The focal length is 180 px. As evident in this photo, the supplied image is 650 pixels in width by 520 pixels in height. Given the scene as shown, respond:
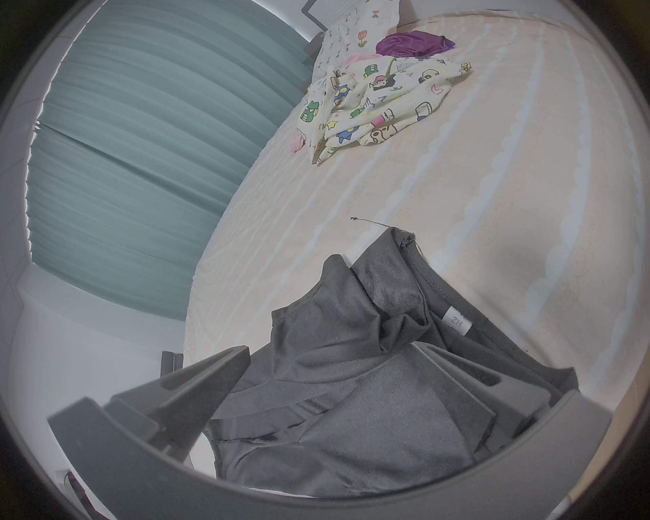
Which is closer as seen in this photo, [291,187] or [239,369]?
[239,369]

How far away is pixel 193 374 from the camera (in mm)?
52

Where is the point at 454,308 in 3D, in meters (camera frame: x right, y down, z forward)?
(0.094, 0.036, 0.107)

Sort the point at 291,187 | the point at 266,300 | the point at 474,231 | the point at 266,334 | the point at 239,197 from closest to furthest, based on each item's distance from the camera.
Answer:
the point at 474,231, the point at 266,334, the point at 266,300, the point at 291,187, the point at 239,197

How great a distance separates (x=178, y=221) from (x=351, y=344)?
1803 millimetres

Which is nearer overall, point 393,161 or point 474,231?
point 474,231

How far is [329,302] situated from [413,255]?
0.298ft

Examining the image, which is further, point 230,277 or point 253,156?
point 253,156

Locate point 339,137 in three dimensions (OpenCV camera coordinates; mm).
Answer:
(24, -201, 256)

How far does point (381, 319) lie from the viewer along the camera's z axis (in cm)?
13.7

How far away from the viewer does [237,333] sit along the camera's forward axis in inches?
13.06

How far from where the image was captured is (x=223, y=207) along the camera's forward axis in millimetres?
1406

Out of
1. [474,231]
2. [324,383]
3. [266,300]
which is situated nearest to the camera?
[474,231]

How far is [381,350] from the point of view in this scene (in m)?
0.125

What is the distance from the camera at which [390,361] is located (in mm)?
119

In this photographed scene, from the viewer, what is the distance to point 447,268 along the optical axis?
0.400ft

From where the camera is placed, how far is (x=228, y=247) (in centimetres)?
61.8

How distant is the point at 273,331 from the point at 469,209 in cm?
24.6

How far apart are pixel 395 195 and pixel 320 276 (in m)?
0.129

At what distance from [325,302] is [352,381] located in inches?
3.13

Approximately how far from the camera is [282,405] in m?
0.175

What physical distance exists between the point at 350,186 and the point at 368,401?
0.820 ft

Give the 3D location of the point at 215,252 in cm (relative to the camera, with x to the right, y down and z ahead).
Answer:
(-56.6, -3.9, 81.8)
